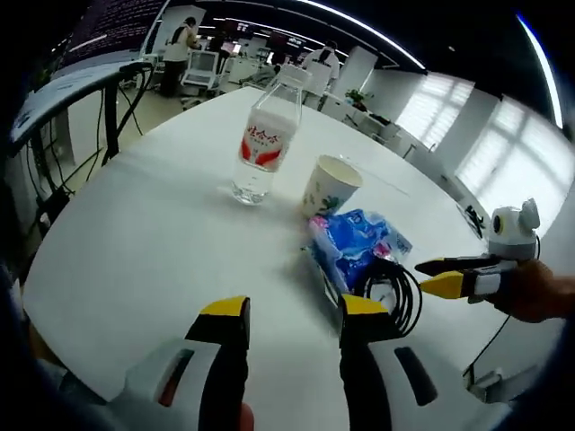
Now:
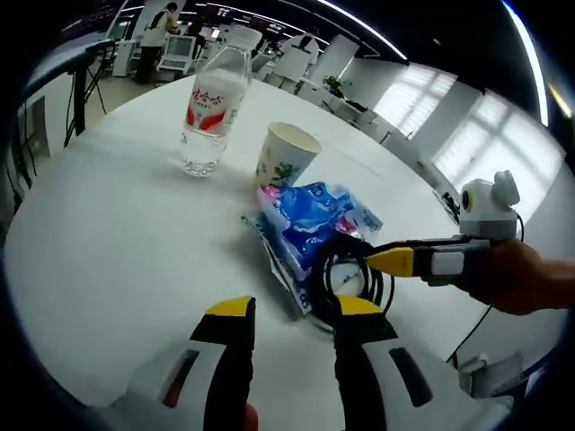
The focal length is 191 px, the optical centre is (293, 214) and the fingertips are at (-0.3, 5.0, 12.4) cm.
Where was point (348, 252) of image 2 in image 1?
[382, 274]
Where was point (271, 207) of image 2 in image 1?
[323, 238]
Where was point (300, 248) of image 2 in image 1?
[345, 272]
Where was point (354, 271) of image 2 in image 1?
[388, 291]
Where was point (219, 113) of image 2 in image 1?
[275, 151]
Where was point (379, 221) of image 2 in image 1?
[409, 244]
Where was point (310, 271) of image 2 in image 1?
[353, 292]
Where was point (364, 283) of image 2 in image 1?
[396, 301]
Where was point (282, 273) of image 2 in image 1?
[333, 295]
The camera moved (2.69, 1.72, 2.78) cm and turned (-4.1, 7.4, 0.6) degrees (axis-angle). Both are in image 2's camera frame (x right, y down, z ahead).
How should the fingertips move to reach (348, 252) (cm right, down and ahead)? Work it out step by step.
Match in image 1: (382, 274)
Lens distortion: too large to triangulate
Depth by eye ≈ 22.0 cm
Right of the camera ≈ 6.5 cm
Down from the camera ≈ 4.6 cm
Offset = (right, down, depth) - fingertips = (6.5, 4.6, 22.0) - (-0.3, 5.0, 12.4) = (6.8, -0.4, 9.6) cm
If I closed now, would that point be between the fingertips? no
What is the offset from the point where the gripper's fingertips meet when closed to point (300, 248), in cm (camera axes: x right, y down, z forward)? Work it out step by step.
Match in image 1: (345, 272)
Lens distortion: too large to triangulate
Depth by eye ≈ 17.6 cm
Right of the camera = (x - centre x) · depth / focal length = (300 - 293) · 17.6 / 191 = 0.6 cm
Down from the camera = (y - centre y) · depth / focal length = (248 - 214) · 17.6 / 191 = 3.1 cm
Offset = (right, down, depth) - fingertips = (0.6, 3.1, 17.6) - (-0.3, 5.0, 12.4) = (0.9, -1.9, 5.2) cm
If I closed now, would that point be between the fingertips? no
